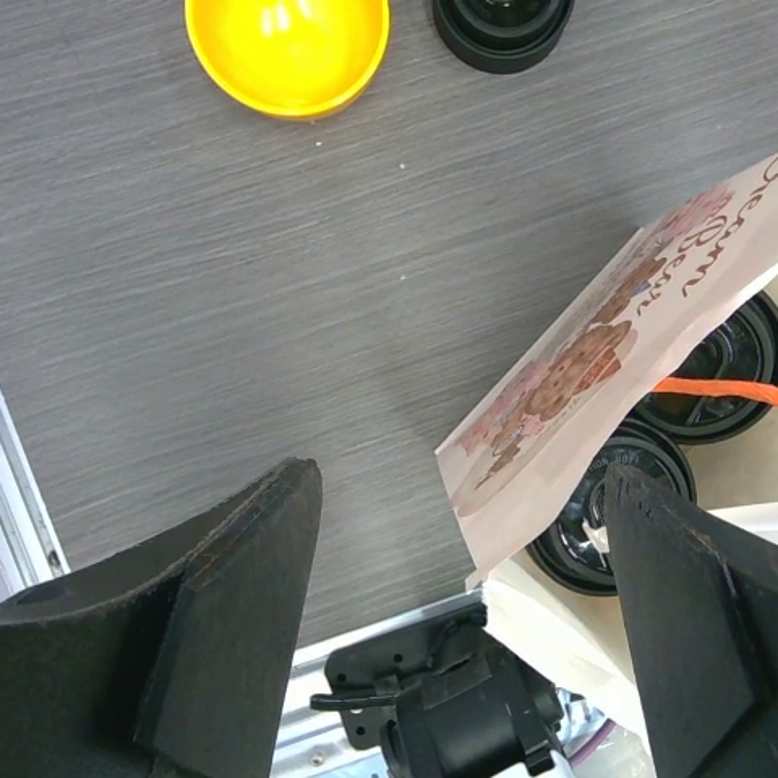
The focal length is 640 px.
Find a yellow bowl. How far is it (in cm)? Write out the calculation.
Pixel: (290, 57)
Endpoints: (198, 59), (381, 59)
Size in the image = 381 - 198 = 183 px
True size ≈ 10.1 cm
Distance = focal length · true size / size in the image = 640 · 10.1 / 183 = 35.3 cm
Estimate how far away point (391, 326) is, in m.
0.424
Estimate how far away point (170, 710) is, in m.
0.075
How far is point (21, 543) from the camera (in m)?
0.419
